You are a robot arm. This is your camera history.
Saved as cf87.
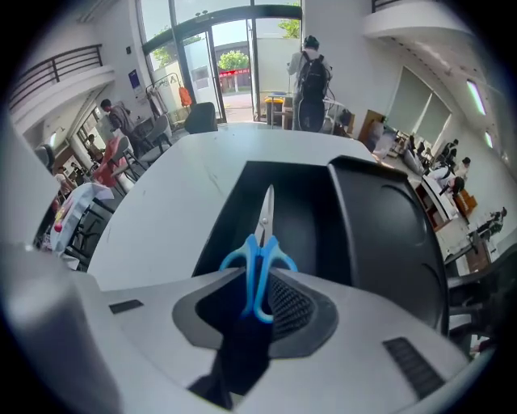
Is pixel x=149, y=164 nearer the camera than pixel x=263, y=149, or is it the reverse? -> Pixel x=263, y=149 is nearer the lens.
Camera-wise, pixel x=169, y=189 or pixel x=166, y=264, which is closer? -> Pixel x=166, y=264.
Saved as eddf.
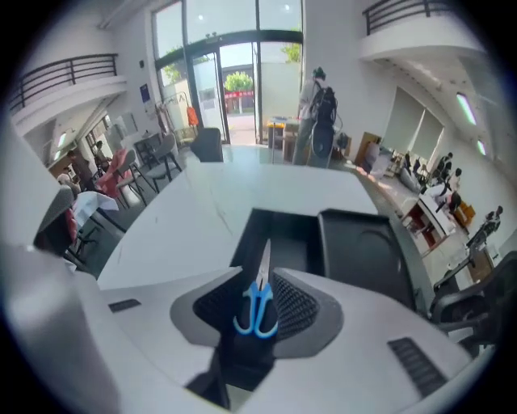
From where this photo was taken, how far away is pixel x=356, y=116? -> Looks like 200.4 centimeters.
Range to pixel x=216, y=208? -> 32.4 centimeters or so.
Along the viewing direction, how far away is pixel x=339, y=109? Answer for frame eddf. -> 198.7 centimeters, roughly.
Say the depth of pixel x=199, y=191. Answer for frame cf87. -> Estimated at 24.4 centimeters.
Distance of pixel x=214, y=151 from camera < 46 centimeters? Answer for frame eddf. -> No
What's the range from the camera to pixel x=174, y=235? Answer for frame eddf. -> Approximately 26.3 centimeters.
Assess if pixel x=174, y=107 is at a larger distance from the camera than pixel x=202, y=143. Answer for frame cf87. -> Yes
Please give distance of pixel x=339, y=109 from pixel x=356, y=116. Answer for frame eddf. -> roughly 49.3 centimeters
